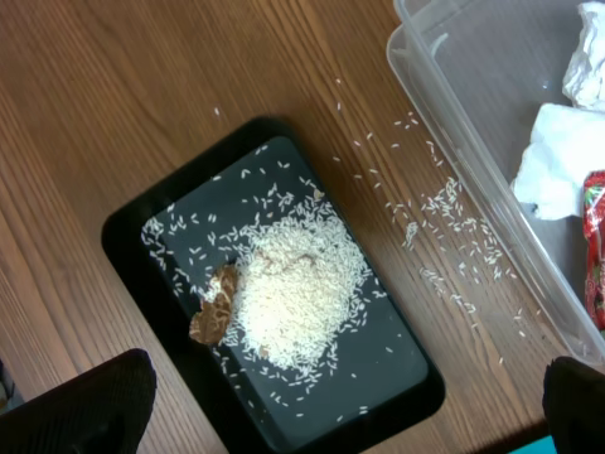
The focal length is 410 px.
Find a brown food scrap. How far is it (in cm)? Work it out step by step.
Pixel: (212, 320)
Opposite edges: (200, 342), (235, 268)
Span in the image = √((235 - 200)² + (342 - 268)²) = 82 px
Physical span ≈ 6.9 cm
Depth = focal length · physical span / span in the image = 410 · 6.9 / 82 = 34.5 cm
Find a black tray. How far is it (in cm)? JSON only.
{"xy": [393, 385], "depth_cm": 36.0}
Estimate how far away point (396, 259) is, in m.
0.353
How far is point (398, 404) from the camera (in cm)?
35.7
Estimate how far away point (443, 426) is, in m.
0.360
